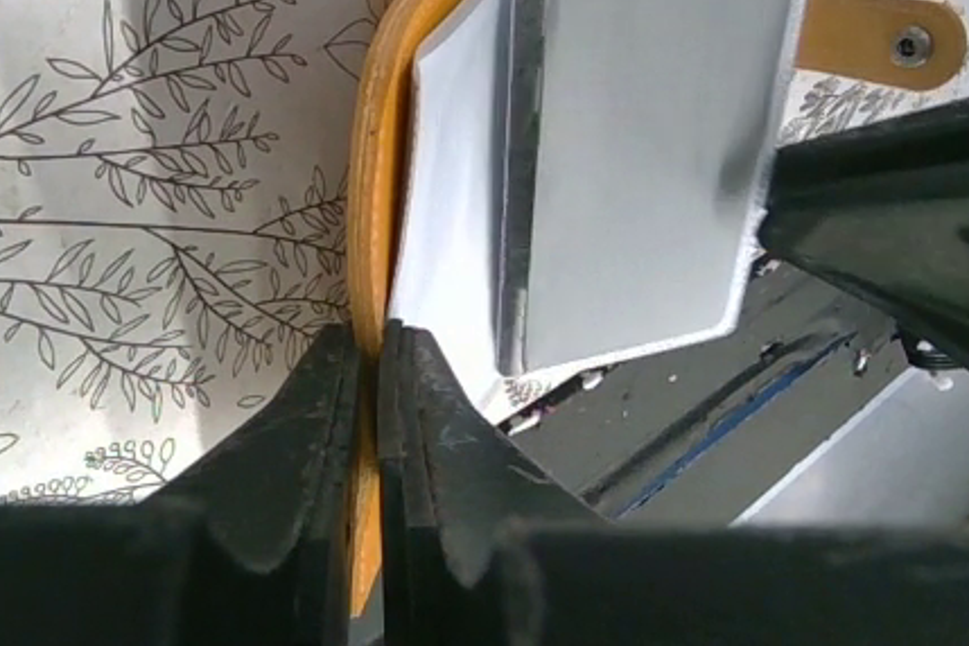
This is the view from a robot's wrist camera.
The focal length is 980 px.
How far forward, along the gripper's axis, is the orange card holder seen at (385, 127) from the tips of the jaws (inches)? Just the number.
0.6
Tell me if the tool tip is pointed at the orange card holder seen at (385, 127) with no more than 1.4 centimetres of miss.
no
